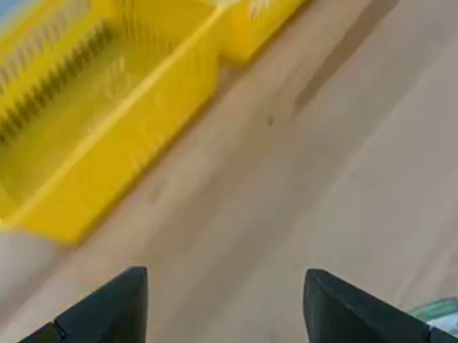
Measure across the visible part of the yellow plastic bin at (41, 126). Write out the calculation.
Real span ≈ 11.5 cm
Opposite edges: (8, 20), (150, 162)
Span in pixels = √((150 - 8)² + (162 - 20)²) = 201 px
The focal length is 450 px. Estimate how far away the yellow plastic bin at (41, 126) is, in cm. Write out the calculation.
Distance from the camera = focal length × real span / span in pixels = 450 × 11.5 / 201 = 25.7 cm
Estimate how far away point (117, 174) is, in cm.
22.9
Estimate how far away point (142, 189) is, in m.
0.25
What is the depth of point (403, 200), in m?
0.21
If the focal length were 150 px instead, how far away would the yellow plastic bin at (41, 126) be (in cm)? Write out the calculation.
Distance from the camera = focal length × real span / span in pixels = 150 × 11.5 / 201 = 8.6 cm
